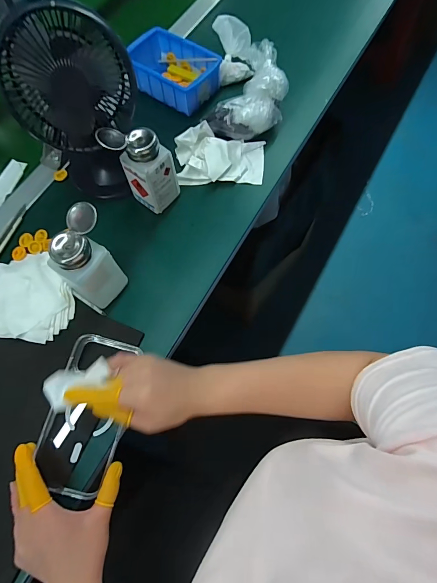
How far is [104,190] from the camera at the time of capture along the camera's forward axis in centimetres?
53.9

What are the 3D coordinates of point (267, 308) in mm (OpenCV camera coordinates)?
(172, 60, 1157)

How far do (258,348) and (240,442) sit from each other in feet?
2.06

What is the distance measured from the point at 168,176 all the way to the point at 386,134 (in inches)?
58.53

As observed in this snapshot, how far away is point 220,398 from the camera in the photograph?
0.36 meters

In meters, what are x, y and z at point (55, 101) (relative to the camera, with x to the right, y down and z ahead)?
(-0.197, -0.229, 0.416)

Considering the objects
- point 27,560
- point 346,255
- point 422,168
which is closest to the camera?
point 27,560

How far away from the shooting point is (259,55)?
0.52 m

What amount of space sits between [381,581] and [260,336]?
100.1 cm

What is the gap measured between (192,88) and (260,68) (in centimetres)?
10.7

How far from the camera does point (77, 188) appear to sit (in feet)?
1.68

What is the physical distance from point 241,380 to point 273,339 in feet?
2.71

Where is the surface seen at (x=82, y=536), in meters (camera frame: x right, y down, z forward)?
(-0.130, 0.235, 0.309)

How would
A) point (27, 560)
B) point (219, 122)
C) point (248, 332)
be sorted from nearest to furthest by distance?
1. point (27, 560)
2. point (219, 122)
3. point (248, 332)

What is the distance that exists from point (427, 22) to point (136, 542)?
2.10m

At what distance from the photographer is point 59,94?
417 mm

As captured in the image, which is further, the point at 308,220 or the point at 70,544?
the point at 308,220

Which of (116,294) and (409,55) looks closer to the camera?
(116,294)

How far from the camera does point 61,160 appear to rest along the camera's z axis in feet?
1.70

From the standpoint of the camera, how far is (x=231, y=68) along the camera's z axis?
568mm

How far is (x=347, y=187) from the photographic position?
1323mm

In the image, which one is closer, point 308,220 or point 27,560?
point 27,560

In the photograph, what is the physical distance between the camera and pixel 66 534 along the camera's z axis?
0.30 metres
